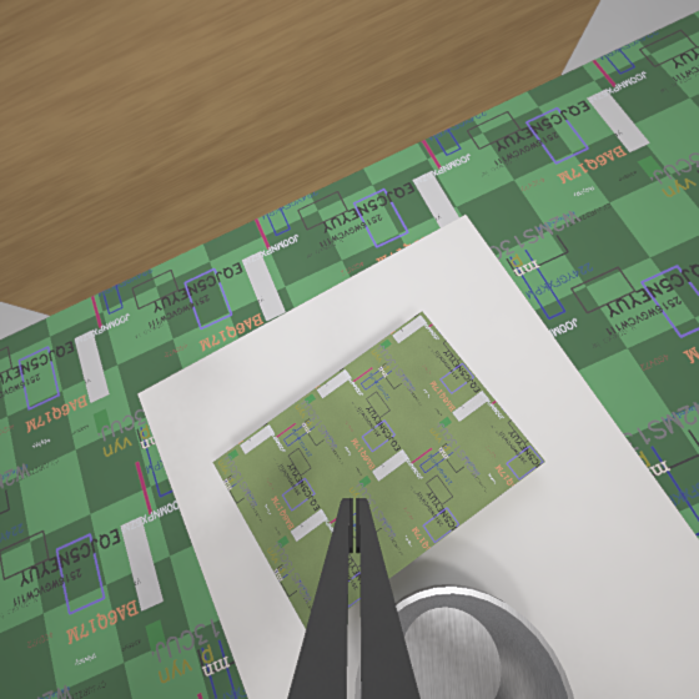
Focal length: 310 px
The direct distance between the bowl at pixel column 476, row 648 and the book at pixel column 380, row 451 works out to 0.14 meters.
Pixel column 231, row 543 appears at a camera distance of 0.23 meters.
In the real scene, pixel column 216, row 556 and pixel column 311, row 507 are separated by 0.09 meters, point to point.
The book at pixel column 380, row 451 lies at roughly 0.20 meters from the camera.
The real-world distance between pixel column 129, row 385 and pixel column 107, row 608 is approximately 0.17 meters.
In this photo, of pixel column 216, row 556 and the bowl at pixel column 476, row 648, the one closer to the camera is the bowl at pixel column 476, row 648.
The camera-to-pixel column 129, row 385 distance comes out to 0.27 meters.
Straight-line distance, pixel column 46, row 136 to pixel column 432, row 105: 0.62 meters.
